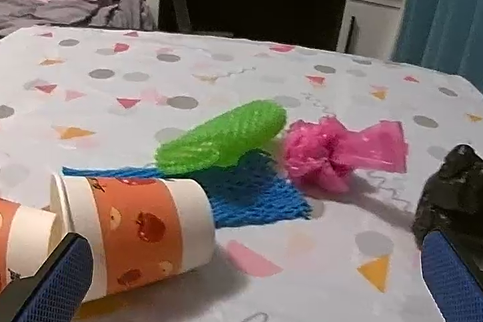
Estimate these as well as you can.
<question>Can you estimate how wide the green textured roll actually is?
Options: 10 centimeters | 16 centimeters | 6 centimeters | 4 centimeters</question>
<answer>4 centimeters</answer>
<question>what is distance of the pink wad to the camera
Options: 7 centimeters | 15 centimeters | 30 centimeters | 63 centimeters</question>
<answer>30 centimeters</answer>
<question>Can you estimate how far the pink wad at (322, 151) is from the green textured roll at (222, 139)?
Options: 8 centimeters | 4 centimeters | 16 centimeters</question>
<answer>8 centimeters</answer>
